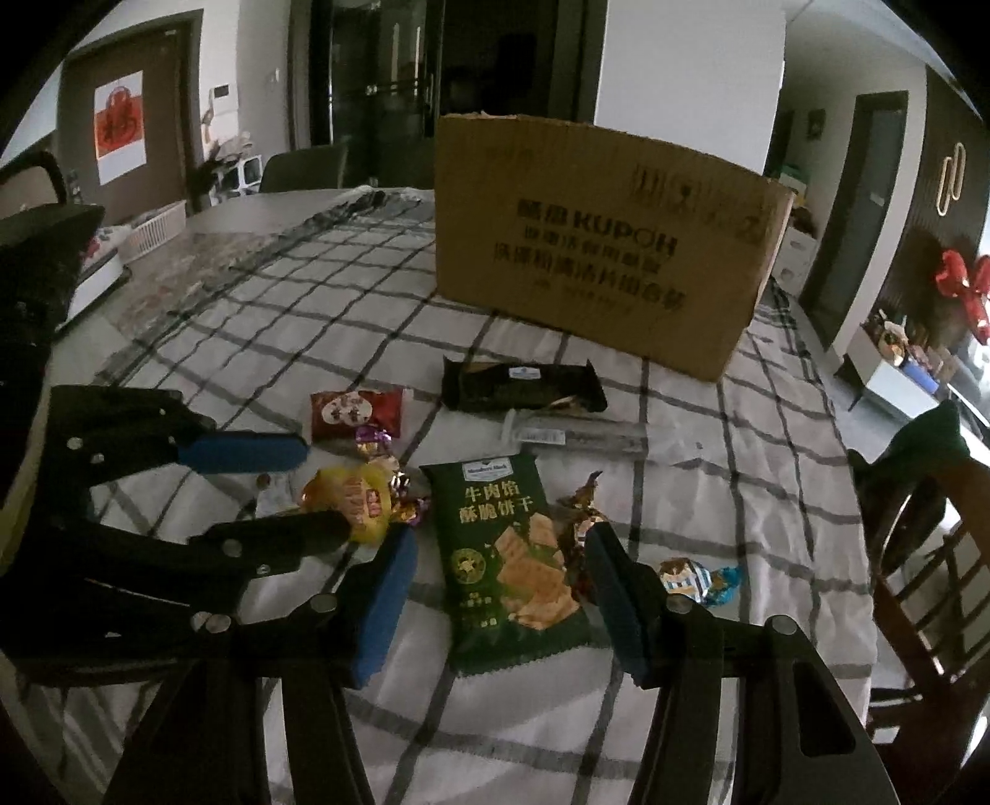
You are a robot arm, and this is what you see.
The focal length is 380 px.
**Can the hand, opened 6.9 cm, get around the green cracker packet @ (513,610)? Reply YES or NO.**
YES

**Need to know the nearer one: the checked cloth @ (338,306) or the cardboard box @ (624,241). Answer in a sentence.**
Of the checked cloth @ (338,306) and the cardboard box @ (624,241), the shallower in depth is the cardboard box.

